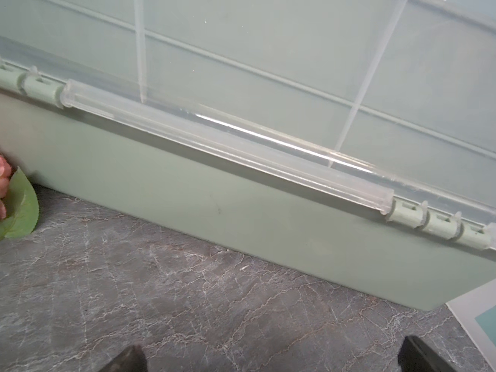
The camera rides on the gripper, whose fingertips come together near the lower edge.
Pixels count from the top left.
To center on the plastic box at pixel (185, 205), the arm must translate left.
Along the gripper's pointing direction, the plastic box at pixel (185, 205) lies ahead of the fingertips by 11.3 cm.
